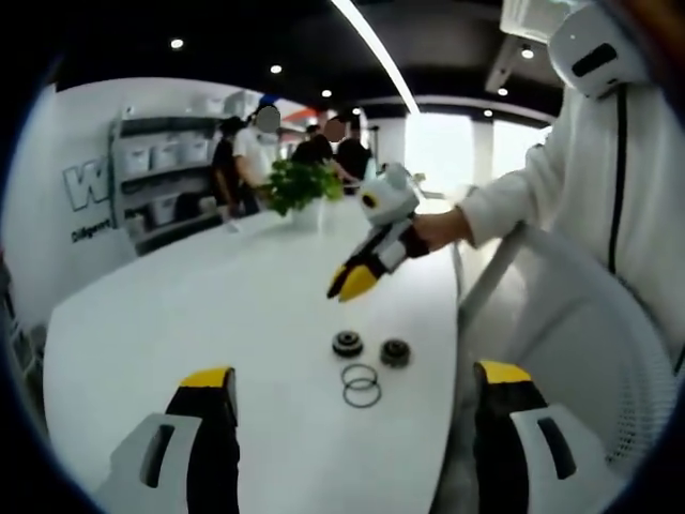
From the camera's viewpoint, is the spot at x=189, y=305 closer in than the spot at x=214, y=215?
Yes
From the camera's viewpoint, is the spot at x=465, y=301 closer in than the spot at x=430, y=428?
No
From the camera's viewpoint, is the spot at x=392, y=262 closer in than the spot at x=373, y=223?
Yes
